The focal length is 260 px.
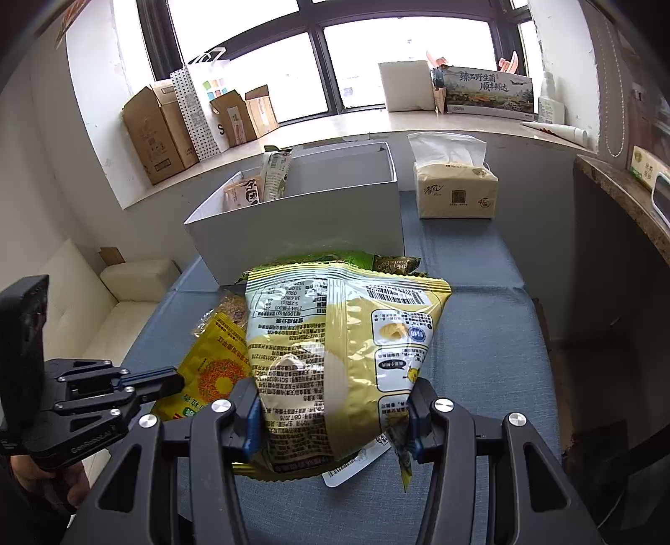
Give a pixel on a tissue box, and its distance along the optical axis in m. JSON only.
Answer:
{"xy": [454, 189], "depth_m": 0.343}

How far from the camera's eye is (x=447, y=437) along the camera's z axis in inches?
2.43

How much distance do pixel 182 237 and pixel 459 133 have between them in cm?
83.2

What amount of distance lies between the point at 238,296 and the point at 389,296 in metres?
0.27

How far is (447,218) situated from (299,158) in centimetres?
28.1

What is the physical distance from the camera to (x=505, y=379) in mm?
186

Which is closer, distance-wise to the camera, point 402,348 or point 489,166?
point 402,348

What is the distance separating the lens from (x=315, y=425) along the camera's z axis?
0.08 meters

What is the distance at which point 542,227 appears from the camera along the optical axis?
1.448 ft

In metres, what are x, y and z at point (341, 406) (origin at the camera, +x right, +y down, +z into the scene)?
(0.004, 0.037, 0.077)

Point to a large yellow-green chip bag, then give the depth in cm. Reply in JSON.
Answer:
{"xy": [344, 344], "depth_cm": 9.1}

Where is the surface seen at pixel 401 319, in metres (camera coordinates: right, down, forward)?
(0.028, 0.011, 0.097)

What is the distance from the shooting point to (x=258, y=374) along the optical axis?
0.09 metres

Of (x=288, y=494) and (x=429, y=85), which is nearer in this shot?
(x=288, y=494)

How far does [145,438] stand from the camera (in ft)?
0.18

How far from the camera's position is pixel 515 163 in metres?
0.38

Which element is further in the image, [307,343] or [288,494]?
[288,494]

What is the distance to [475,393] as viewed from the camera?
0.19 meters

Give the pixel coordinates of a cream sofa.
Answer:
[84,302]

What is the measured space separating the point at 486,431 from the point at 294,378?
0.07 meters
